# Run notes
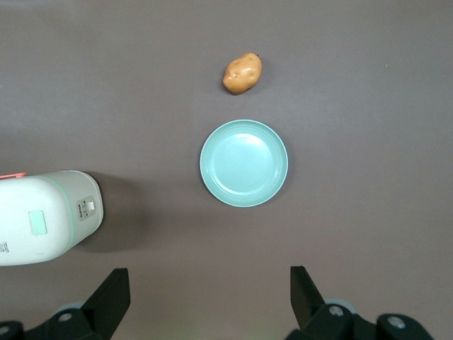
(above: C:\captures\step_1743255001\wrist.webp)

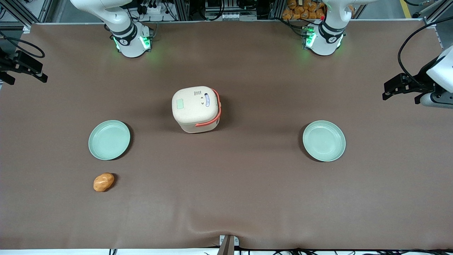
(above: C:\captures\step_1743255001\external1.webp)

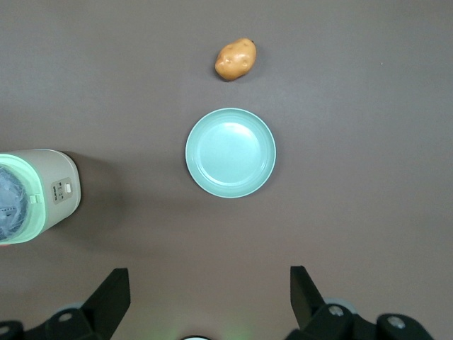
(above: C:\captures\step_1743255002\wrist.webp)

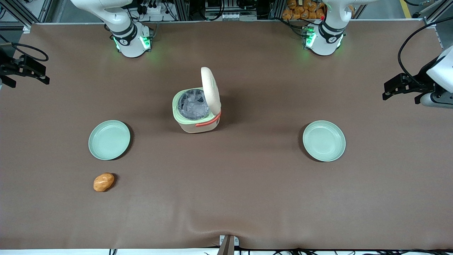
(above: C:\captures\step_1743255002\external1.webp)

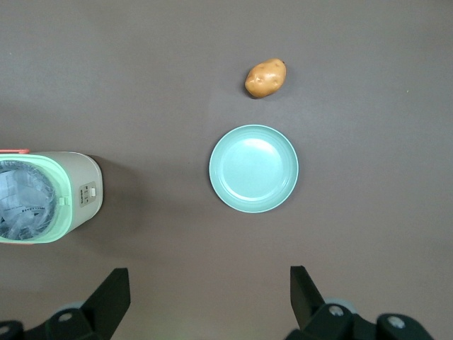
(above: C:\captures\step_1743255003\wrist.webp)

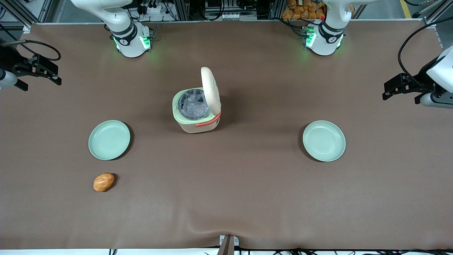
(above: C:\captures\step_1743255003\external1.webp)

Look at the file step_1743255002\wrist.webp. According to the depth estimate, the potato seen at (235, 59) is 54.1 cm from the camera.
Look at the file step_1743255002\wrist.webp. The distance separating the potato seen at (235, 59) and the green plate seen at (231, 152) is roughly 19.3 cm.
